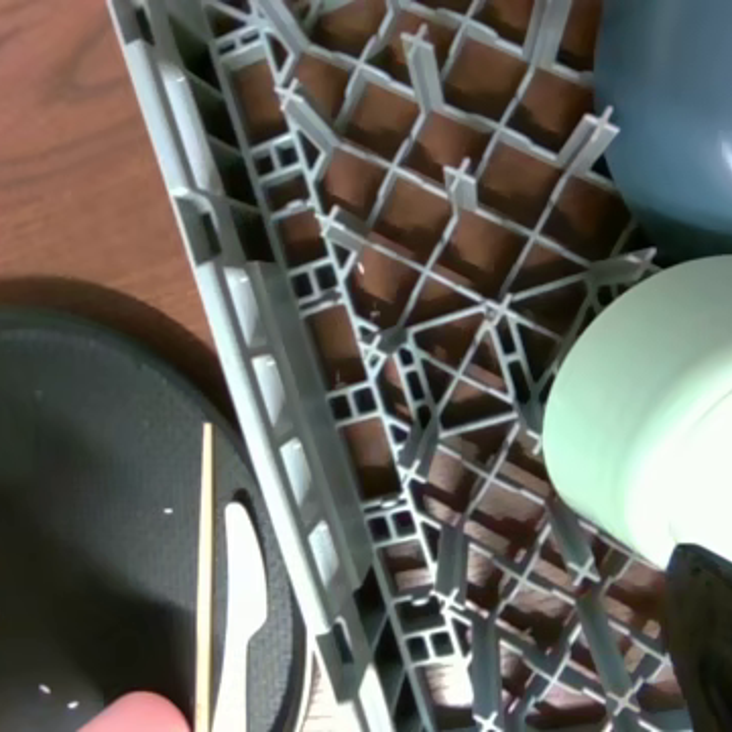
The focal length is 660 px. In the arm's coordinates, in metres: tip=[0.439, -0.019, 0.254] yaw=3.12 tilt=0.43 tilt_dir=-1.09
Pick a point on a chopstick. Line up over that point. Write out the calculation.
Chopstick: pixel (206, 440)
Going straight down, the gripper lands at: (432, 406)
Gap right in the image ≈ -0.126 m
Gap up in the image ≈ -0.025 m
Image right, in the arm's axes = (cos(yaw), sin(yaw)) = (cos(3.12), sin(3.12)) = (-1.000, 0.022)
Image up, in the arm's axes = (-sin(yaw), cos(yaw)) = (-0.022, -1.000)
Move = gap right · image right + gap up · image up = -0.126 · (-1.000, 0.022) + (-0.025) · (-0.022, -1.000) = (0.127, 0.022) m
New position = tip + move = (0.439, -0.019) + (0.127, 0.022) = (0.566, 0.003) m
Length of the move = √(0.127² + 0.022²) = 0.129 m
Lined up before moving (within 0.02 m)? 0.129 ≥ 0.02, so no
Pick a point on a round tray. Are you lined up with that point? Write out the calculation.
Round tray: pixel (39, 464)
Going straight down, the gripper lands at: (432, 406)
Gap right in the image ≈ -0.238 m
Gap up in the image ≈ -0.046 m
Image right, in the arm's axes = (cos(yaw), sin(yaw)) = (cos(3.12), sin(3.12)) = (-1.000, 0.022)
Image up, in the arm's axes = (-sin(yaw), cos(yaw)) = (-0.022, -1.000)
Move = gap right · image right + gap up · image up = -0.238 · (-1.000, 0.022) + (-0.046) · (-0.022, -1.000) = (0.239, 0.041) m
New position = tip + move = (0.439, -0.019) + (0.239, 0.041) = (0.678, 0.022) m
Length of the move = √(0.239² + 0.041²) = 0.242 m
Lined up (within 0.02 m)? 0.242 ≥ 0.02, so no
